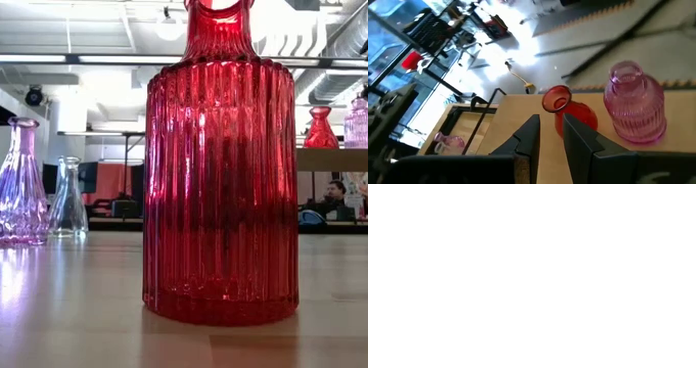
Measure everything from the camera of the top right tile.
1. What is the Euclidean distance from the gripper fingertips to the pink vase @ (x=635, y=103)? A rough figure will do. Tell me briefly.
The fingertips are 4 inches from the pink vase @ (x=635, y=103).
